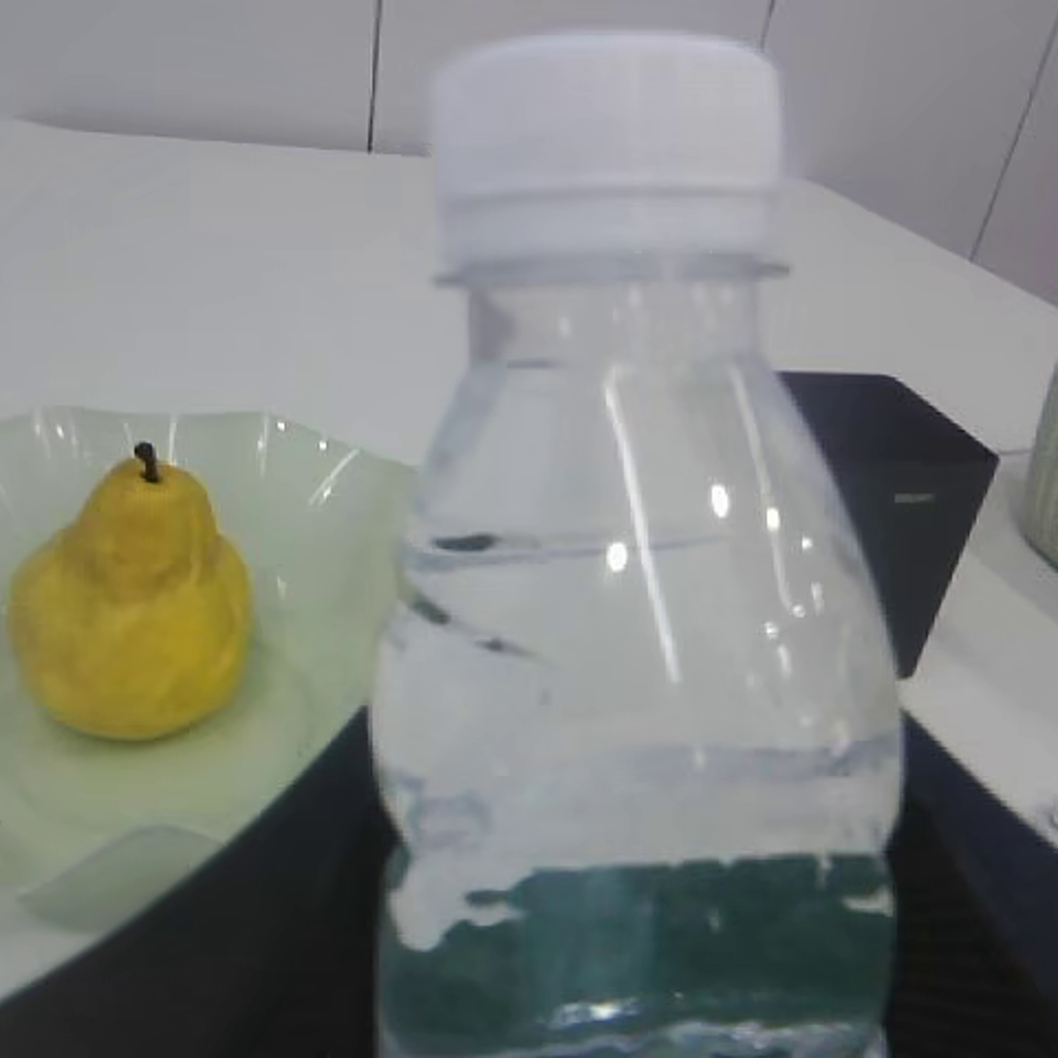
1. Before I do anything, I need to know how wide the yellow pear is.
0.068 m
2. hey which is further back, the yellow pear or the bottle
The yellow pear
